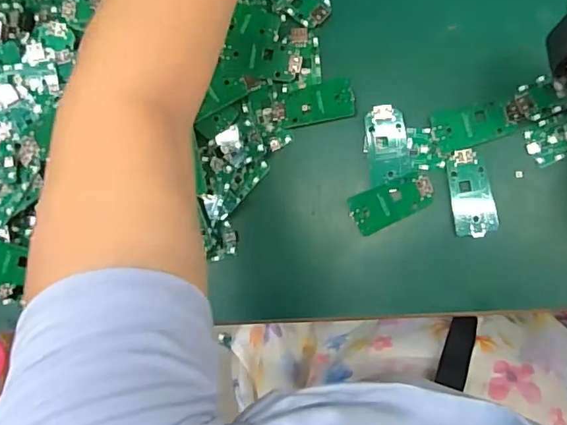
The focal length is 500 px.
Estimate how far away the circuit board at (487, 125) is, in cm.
37.7
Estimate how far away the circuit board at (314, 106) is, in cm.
39.1
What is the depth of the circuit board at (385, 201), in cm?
37.9
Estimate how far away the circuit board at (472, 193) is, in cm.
37.4
